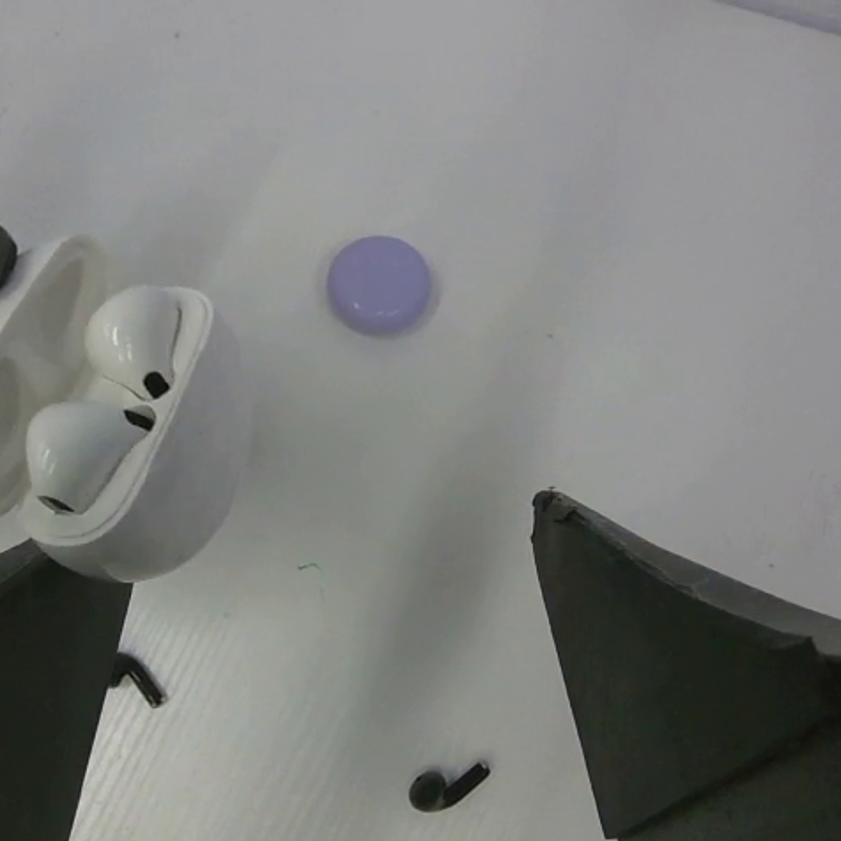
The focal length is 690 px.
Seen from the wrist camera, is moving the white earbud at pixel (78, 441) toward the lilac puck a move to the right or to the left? right
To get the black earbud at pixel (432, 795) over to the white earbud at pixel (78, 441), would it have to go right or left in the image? left
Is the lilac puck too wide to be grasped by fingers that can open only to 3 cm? yes
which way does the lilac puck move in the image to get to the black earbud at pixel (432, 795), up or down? down
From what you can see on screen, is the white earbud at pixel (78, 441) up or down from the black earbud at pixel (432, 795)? up
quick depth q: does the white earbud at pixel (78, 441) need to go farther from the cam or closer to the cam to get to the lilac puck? farther
